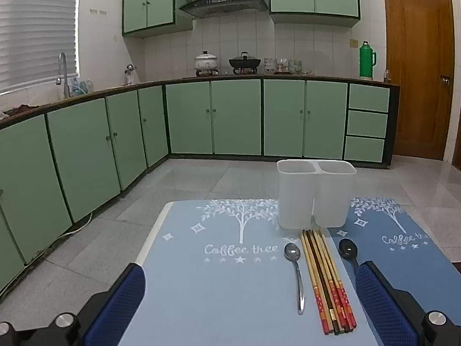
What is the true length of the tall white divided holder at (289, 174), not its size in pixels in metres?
0.140 meters or so.

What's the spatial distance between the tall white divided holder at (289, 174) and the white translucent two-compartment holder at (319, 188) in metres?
They're about 0.067 meters apart.

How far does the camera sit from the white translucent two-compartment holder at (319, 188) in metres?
0.477 meters.

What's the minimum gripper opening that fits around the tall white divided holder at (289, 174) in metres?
0.069 meters, roughly.

